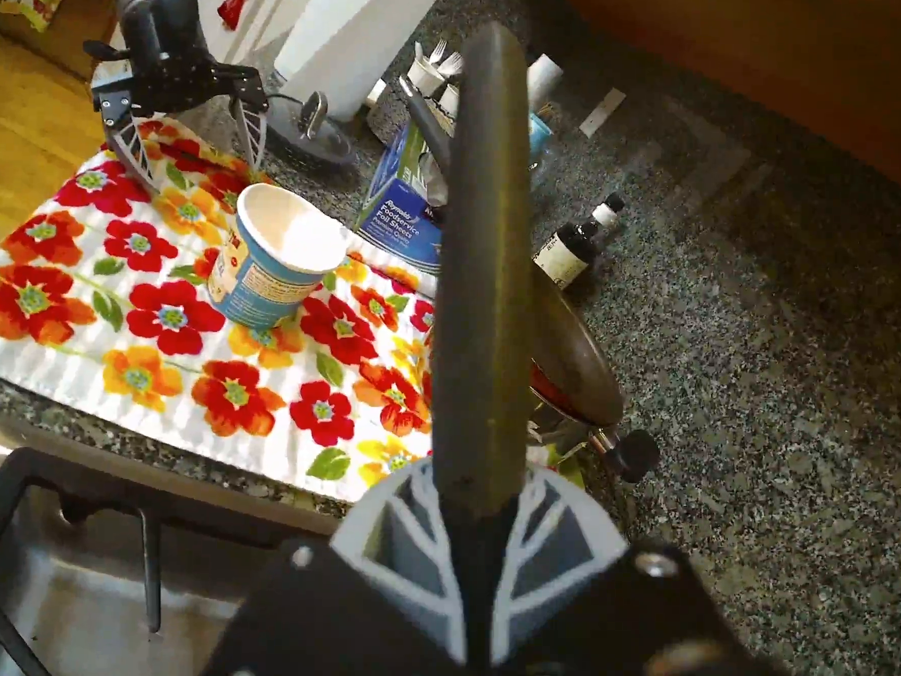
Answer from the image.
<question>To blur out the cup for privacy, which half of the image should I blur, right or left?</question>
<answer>left</answer>
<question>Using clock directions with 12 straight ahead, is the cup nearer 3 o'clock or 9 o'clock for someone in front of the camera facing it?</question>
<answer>3 o'clock</answer>
